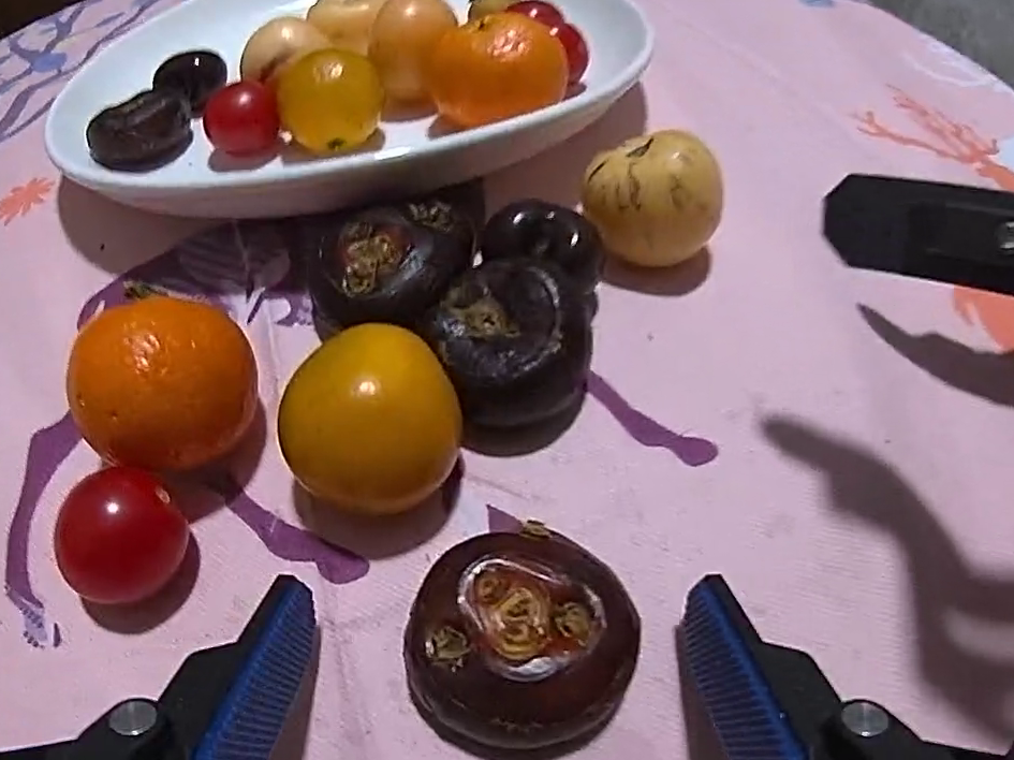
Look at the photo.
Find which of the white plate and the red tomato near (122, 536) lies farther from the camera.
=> the white plate
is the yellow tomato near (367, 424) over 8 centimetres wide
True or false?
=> false
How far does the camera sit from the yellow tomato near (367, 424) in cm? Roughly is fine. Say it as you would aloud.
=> twelve centimetres
